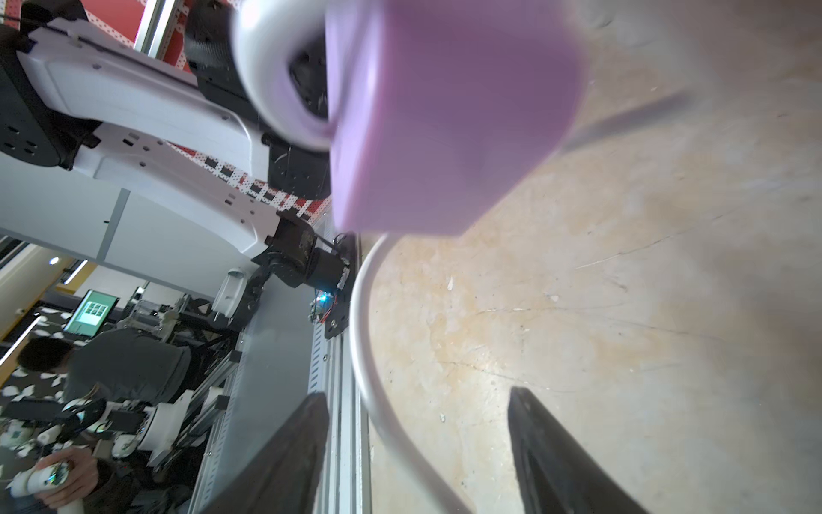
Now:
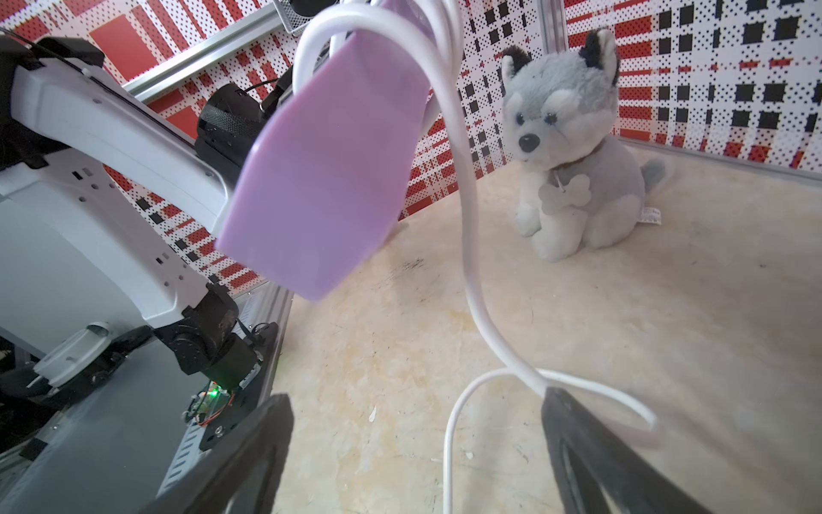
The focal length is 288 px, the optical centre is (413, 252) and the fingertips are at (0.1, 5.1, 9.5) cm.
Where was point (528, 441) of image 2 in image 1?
[625, 271]
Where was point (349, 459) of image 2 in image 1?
[438, 323]
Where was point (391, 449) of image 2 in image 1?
[473, 308]
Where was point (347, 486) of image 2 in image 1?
[440, 344]
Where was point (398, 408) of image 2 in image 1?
[473, 272]
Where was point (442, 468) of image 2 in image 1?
[526, 315]
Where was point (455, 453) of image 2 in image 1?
[538, 299]
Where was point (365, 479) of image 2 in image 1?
[454, 337]
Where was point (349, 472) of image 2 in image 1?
[440, 333]
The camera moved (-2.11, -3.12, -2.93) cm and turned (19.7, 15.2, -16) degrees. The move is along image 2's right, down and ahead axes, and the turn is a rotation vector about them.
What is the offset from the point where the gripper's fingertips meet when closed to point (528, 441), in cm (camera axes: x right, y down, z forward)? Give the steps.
Same point in image 1: (625, 271)
Lens distortion: small, but non-square pixels can throw off triangulation
Depth by eye ≈ 24.8 cm
Right of the camera ≈ 9.8 cm
Down from the camera ≈ 15.2 cm
From the fingertips = (right, down, depth) - fingertips = (9.8, 15.2, 24.8) - (0.1, 5.1, 9.5) = (9.7, 10.1, 15.3) cm
Between the fingers? no
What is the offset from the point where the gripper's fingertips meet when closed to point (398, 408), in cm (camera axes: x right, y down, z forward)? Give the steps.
Same point in image 1: (473, 272)
Lens distortion: small, but non-square pixels can throw off triangulation
Depth by eye ≈ 32.1 cm
Right of the camera ≈ -1.7 cm
Down from the camera ≈ 16.2 cm
From the fingertips = (right, down, depth) - fingertips = (-1.7, 16.2, 32.1) - (0.1, 5.1, 9.5) = (-1.8, 11.1, 22.6) cm
Between the fingers? no
